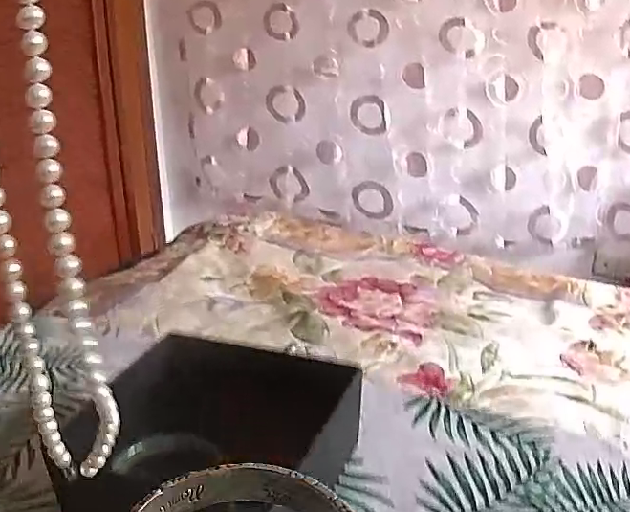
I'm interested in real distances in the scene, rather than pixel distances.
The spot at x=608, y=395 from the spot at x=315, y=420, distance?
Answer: 77.2 centimetres.
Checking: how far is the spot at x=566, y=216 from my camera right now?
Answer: 197.4 centimetres.
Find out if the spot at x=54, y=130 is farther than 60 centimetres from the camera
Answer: Yep.
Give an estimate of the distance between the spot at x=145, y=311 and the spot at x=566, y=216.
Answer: 153.6 centimetres.
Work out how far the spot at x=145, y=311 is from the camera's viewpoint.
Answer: 106.4 centimetres.
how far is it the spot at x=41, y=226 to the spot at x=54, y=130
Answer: 21.7 centimetres.
